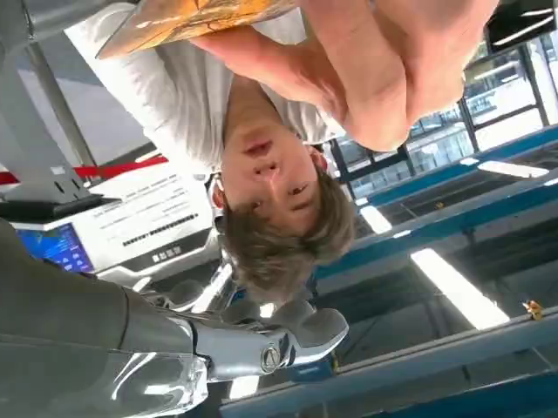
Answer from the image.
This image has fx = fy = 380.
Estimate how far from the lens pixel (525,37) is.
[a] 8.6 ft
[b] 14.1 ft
[a]
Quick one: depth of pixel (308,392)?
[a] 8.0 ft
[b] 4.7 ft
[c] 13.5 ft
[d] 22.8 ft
[a]
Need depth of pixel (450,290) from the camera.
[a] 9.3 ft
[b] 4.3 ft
[a]
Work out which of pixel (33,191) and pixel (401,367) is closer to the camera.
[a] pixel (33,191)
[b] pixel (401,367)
[a]
